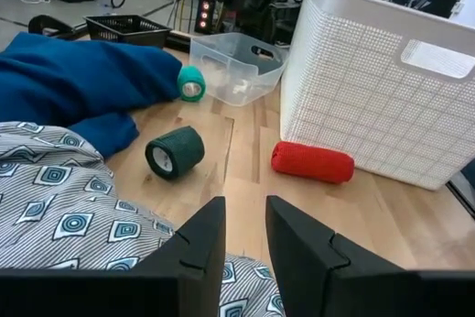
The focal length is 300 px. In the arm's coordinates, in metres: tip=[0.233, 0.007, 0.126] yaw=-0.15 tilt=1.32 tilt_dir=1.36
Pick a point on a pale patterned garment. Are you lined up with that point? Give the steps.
Pale patterned garment: pixel (26, 217)
Going straight down, the gripper lands: below the picture
Offset right in the picture ≈ -0.103 m
Offset up in the picture ≈ 0.032 m
Picture right, in the arm's axes = (cos(yaw), sin(yaw)) = (cos(-0.15), sin(-0.15)) = (0.989, -0.149)
Picture up, in the arm's axes = (-sin(yaw), cos(yaw)) = (0.149, 0.989)
Move = offset right × picture right + offset up × picture up = -0.103 × (0.989, -0.149) + 0.032 × (0.149, 0.989) = (-0.097, 0.047) m
New position = tip + move = (0.233, 0.007) + (-0.097, 0.047) = (0.136, 0.054) m
Length of the move = √((-0.097)² + 0.047²) = 0.108 m
Lined up (within 0.02 m)? 0.108 ≥ 0.02, so no
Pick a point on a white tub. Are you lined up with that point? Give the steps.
White tub: pixel (383, 107)
Going straight down, the gripper lands: below the picture
Offset right in the picture ≈ 0.211 m
Offset up in the picture ≈ 0.263 m
Picture right, in the arm's axes = (cos(yaw), sin(yaw)) = (cos(-0.15), sin(-0.15)) = (0.989, -0.149)
Picture up, in the arm's axes = (-sin(yaw), cos(yaw)) = (0.149, 0.989)
Move = offset right × picture right + offset up × picture up = 0.211 × (0.989, -0.149) + 0.263 × (0.149, 0.989) = (0.248, 0.229) m
New position = tip + move = (0.233, 0.007) + (0.248, 0.229) = (0.481, 0.236) m
Length of the move = √(0.248² + 0.229²) = 0.338 m
Lined up (within 0.02 m)? 0.338 ≥ 0.02, so no
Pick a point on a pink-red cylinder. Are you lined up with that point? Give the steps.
Pink-red cylinder: pixel (311, 161)
Going straight down, the gripper lands: below the picture
Offset right in the picture ≈ 0.136 m
Offset up in the picture ≈ 0.226 m
Picture right, in the arm's axes = (cos(yaw), sin(yaw)) = (cos(-0.15), sin(-0.15)) = (0.989, -0.149)
Picture up, in the arm's axes = (-sin(yaw), cos(yaw)) = (0.149, 0.989)
Move = offset right × picture right + offset up × picture up = 0.136 × (0.989, -0.149) + 0.226 × (0.149, 0.989) = (0.168, 0.203) m
New position = tip + move = (0.233, 0.007) + (0.168, 0.203) = (0.401, 0.210) m
Length of the move = √(0.168² + 0.203²) = 0.264 m
Lined up (within 0.02 m)? 0.264 ≥ 0.02, so no
